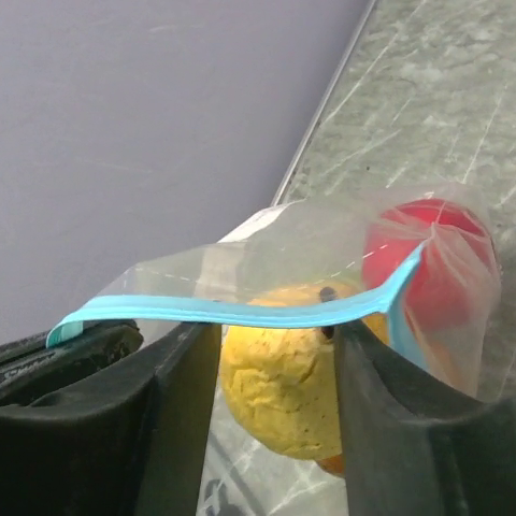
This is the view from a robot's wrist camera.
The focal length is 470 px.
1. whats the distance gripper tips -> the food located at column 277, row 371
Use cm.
1.8 cm.
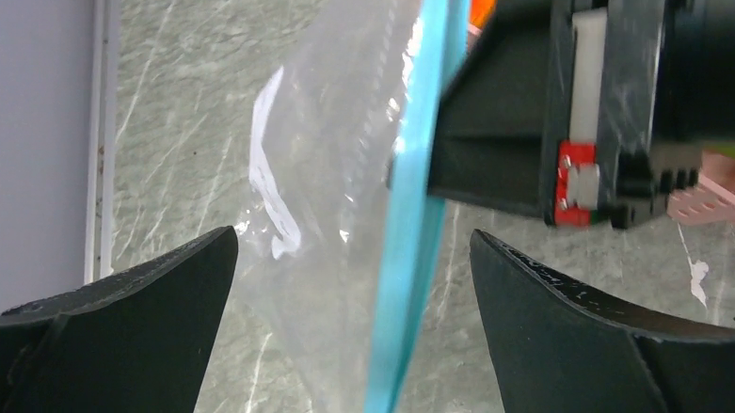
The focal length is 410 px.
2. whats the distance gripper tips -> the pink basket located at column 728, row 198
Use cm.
24.3 cm.
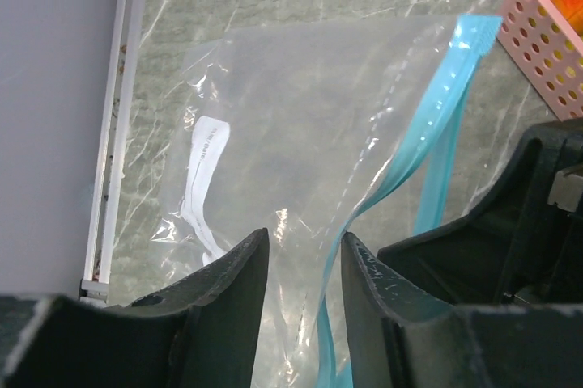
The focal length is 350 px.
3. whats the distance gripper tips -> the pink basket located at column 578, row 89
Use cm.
23.1 cm.
